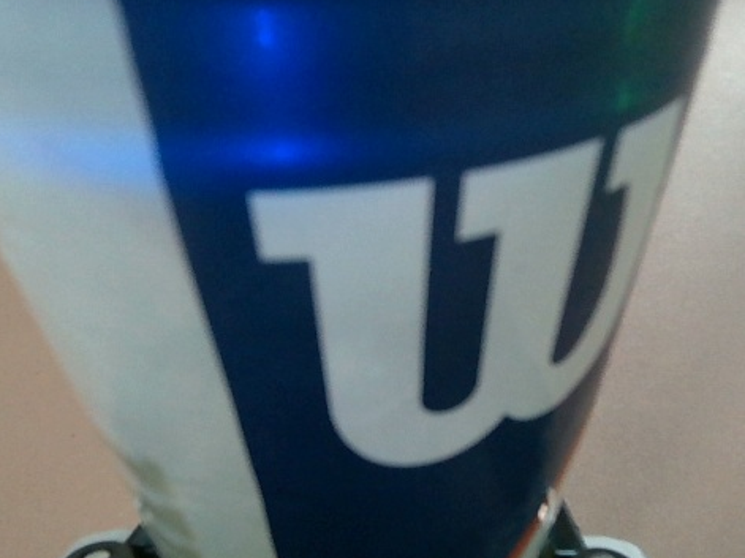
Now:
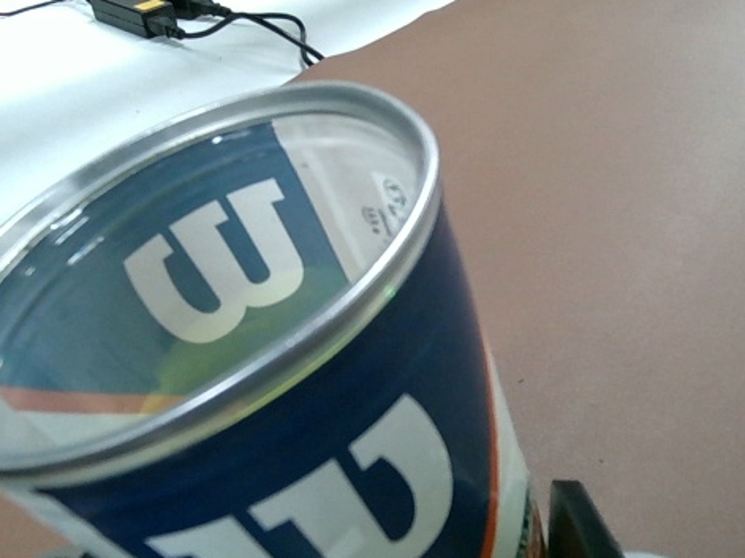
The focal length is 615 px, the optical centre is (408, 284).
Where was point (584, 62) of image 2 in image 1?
hidden
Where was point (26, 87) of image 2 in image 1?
out of view
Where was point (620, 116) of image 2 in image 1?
hidden
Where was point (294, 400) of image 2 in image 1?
on the gripper
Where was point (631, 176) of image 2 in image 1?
hidden
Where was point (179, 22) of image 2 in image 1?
hidden
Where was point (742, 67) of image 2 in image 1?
hidden
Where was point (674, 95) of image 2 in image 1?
hidden
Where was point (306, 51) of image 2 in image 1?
hidden
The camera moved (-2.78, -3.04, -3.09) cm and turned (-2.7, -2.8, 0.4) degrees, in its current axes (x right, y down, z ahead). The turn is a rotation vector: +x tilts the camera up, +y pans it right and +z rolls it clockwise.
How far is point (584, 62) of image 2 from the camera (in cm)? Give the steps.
In image 1: hidden, so can't triangulate
Estimated depth ≈ 63.8 cm
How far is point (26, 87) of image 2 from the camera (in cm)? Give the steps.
In image 1: out of view, so can't triangulate
Estimated depth ≈ 60.2 cm
